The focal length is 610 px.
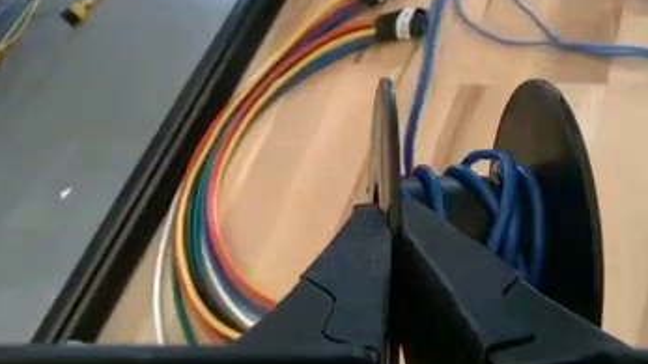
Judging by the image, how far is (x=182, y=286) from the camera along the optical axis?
15.32 inches

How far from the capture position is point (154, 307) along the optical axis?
1.295 feet

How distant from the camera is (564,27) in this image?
1.215ft

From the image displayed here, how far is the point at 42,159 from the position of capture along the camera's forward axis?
2072 mm

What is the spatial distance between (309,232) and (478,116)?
0.125m

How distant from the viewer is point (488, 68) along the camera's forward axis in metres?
0.381

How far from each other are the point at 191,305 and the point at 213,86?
0.179m

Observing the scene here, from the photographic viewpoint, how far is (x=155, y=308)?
39.2 cm

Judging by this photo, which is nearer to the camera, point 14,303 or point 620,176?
point 620,176

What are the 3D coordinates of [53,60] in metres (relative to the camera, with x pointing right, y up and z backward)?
(-1.127, 0.507, -2.476)

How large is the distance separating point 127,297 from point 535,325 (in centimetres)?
38.5

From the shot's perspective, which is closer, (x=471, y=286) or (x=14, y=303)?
(x=471, y=286)

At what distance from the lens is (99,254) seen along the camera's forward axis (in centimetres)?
42.2

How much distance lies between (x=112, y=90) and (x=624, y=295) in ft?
6.853

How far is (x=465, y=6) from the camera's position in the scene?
0.418 meters

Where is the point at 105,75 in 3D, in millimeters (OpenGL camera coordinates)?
(-811, 397, -2218)

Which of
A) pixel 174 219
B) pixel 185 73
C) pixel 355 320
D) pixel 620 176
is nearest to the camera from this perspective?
pixel 355 320

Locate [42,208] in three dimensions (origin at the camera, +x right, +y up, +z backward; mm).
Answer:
(-888, -79, -1912)

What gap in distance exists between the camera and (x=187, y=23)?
7.147ft

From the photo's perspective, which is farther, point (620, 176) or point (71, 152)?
point (71, 152)

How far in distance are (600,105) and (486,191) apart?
231 millimetres

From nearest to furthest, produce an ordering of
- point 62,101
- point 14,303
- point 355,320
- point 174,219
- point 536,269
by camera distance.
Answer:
point 355,320 < point 536,269 < point 174,219 < point 14,303 < point 62,101

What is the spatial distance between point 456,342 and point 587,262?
66 mm
